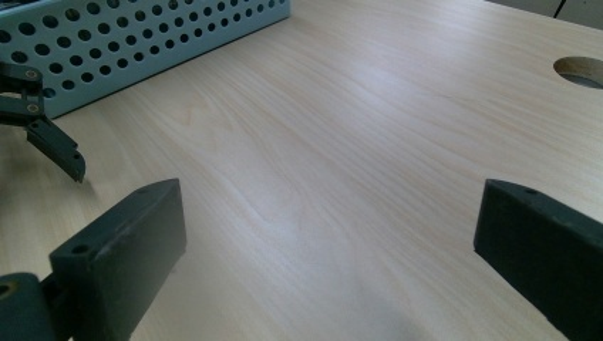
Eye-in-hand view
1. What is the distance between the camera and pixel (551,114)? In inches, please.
It's about 8.8 in away.
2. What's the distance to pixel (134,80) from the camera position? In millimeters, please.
Pixel (134,80) sits about 282 mm away.
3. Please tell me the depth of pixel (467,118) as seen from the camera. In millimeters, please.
It's roughly 226 mm from the lens.
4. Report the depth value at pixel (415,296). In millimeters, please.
About 146 mm.
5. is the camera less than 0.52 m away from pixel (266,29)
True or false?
true
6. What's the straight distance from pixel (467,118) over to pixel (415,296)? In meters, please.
Roughly 0.143 m.
